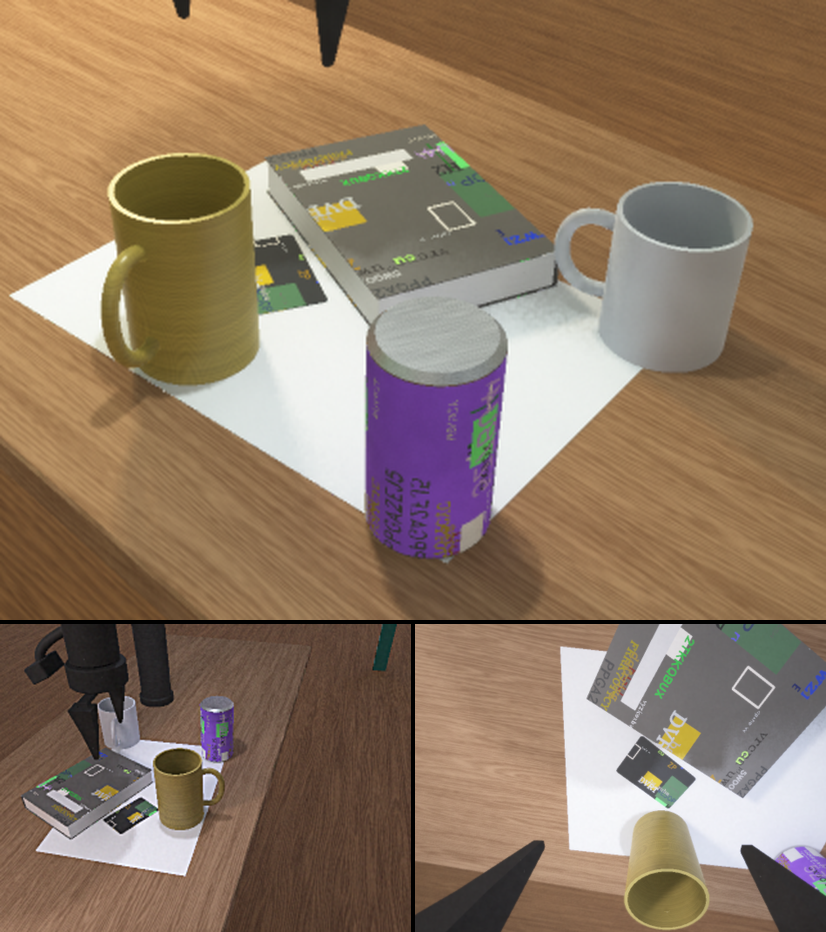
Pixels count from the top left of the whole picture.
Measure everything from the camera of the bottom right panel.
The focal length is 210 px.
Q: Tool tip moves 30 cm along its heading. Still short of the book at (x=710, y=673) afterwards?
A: no
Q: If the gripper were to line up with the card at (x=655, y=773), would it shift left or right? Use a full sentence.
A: Relative to the end effector, the card at (x=655, y=773) falls on the right.
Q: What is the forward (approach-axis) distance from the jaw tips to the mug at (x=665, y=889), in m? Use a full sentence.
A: The approach depth from the fingertips to the mug at (x=665, y=889) is about 0.099 m.
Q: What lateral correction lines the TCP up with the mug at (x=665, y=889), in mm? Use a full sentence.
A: The TCP must translate sideways to align with the mug at (x=665, y=889), by 28 mm to the right.
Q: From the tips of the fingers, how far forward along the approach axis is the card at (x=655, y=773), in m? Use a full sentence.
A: In the gripper's forward direction, the gap from the tips to the card at (x=655, y=773) measures 0.161 m.
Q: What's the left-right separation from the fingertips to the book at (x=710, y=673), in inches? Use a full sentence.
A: Laterally, the book at (x=710, y=673) lies away from the gripper tips by 2.4 in to the right.
